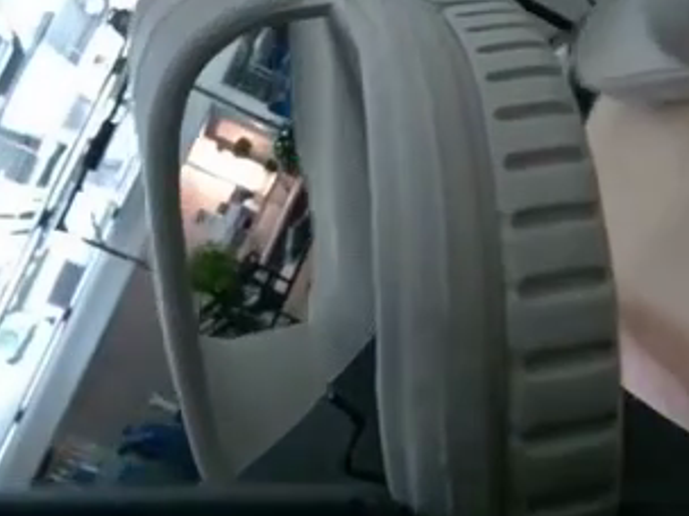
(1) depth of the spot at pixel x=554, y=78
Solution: Roughly 73 mm.
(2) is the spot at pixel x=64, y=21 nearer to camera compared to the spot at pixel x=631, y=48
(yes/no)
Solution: No.
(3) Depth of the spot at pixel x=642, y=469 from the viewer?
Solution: Roughly 61 mm.
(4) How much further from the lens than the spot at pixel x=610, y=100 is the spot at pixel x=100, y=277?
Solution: Roughly 4265 mm.
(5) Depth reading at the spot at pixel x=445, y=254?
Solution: Roughly 65 mm.
